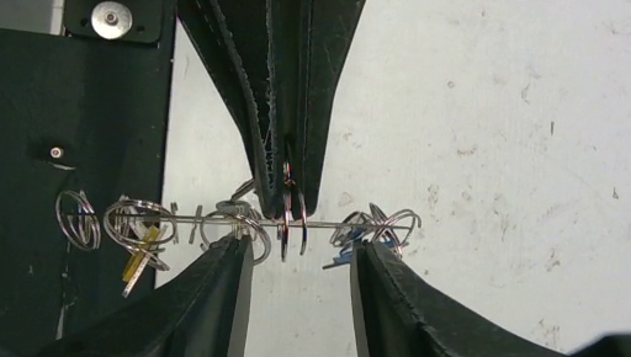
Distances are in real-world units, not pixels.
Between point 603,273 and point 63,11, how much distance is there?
521 mm

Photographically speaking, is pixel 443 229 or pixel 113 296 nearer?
pixel 113 296

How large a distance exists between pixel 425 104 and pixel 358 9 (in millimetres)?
354

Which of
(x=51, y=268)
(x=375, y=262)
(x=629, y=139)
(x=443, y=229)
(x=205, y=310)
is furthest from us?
(x=629, y=139)

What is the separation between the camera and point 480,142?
48.2cm

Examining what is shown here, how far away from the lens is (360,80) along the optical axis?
0.456m

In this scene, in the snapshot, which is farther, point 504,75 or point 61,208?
point 504,75

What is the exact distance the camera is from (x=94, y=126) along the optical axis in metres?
0.395

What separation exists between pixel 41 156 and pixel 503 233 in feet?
1.266

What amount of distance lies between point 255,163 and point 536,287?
1.355 feet

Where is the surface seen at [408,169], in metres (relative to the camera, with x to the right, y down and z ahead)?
(0.080, -0.008, 0.462)

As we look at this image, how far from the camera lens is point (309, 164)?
0.483 feet

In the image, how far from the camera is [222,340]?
0.113m

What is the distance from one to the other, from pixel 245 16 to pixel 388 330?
7.5 centimetres

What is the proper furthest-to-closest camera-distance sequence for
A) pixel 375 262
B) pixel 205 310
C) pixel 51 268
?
pixel 51 268 > pixel 375 262 > pixel 205 310

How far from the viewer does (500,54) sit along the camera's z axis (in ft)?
1.620

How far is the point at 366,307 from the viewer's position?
121 mm

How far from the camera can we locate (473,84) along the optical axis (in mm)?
485

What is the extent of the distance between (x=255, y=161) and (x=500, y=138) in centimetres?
38.5

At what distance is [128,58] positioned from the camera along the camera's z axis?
405mm

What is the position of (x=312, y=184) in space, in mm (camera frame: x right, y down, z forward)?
(-1, 2, 151)

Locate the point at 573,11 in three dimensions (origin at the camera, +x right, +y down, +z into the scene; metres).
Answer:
(0.250, -0.162, 0.518)

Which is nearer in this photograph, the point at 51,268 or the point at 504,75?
the point at 51,268
